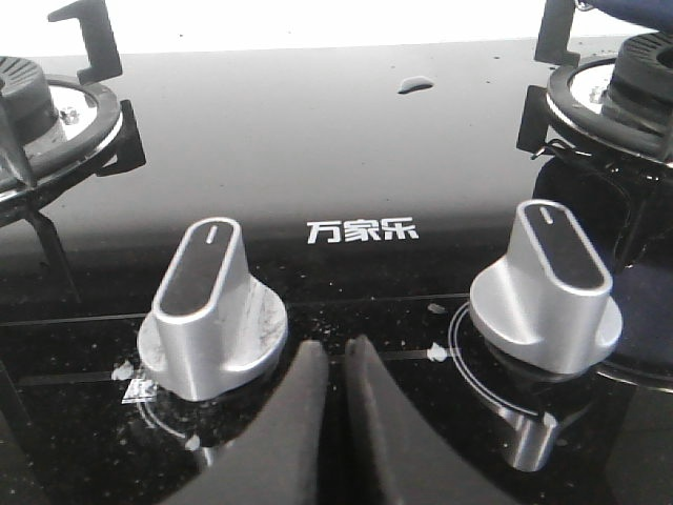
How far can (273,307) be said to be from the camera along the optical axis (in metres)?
0.153

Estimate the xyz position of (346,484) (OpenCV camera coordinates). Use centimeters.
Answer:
(0.2, 4.9, 10.1)

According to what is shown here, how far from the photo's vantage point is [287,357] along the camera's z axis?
0.167 m

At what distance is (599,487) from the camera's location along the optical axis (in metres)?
0.130

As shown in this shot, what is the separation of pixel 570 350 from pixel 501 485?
0.040 metres

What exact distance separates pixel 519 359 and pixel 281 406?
97 mm

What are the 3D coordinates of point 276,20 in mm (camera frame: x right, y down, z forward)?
(-62, -214, 528)

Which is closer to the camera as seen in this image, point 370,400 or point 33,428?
point 370,400

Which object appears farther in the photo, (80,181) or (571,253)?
(80,181)

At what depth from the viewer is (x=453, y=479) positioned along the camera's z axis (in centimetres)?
6.7

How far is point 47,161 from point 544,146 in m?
0.254

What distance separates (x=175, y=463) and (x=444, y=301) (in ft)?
0.337

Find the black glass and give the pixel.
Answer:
[315,137]

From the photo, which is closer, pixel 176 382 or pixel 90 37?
pixel 176 382

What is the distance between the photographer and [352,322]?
0.590 ft

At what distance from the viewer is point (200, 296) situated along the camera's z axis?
128 mm

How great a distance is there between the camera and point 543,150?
0.281m

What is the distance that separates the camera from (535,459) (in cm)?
13.7
